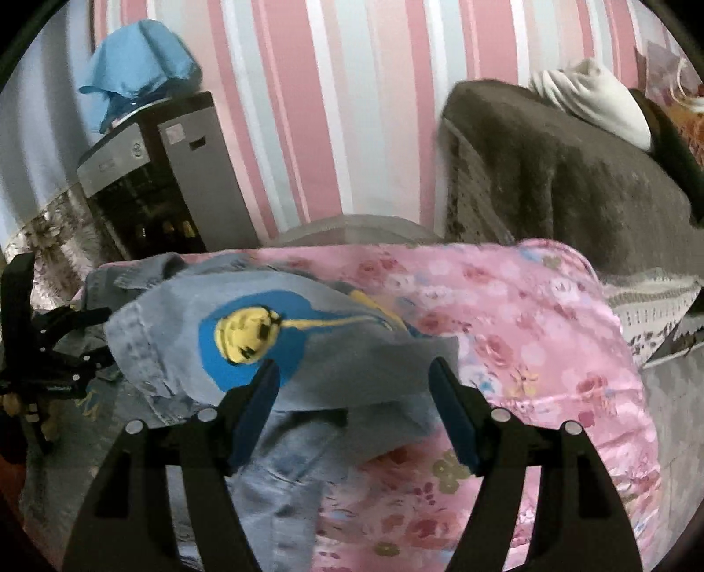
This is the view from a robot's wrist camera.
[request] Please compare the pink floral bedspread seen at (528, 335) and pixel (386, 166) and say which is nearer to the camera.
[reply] The pink floral bedspread seen at (528, 335).
